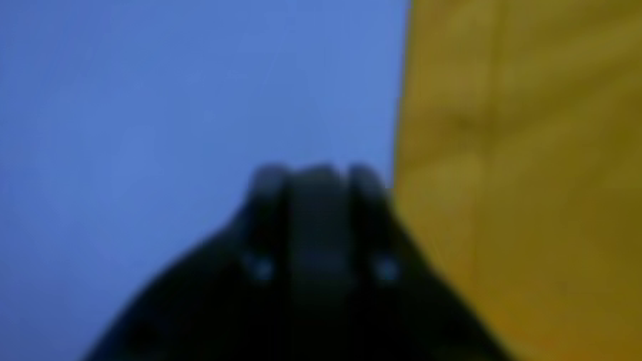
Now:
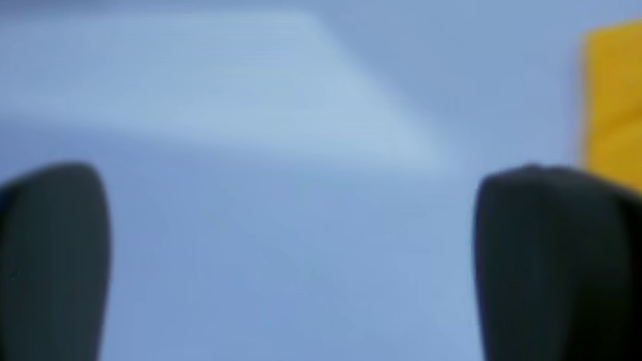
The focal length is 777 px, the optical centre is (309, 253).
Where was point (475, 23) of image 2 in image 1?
out of view
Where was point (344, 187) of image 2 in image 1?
out of view
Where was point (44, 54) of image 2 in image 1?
out of view
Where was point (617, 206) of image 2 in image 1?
on the gripper
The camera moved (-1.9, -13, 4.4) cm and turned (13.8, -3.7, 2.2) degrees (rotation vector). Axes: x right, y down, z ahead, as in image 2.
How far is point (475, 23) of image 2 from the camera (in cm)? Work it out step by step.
In image 1: out of view, so can't triangulate
Depth by eye ≈ 24.2 cm
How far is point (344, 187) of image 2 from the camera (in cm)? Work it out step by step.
In image 1: out of view, so can't triangulate
Depth by eye ≈ 24.4 cm
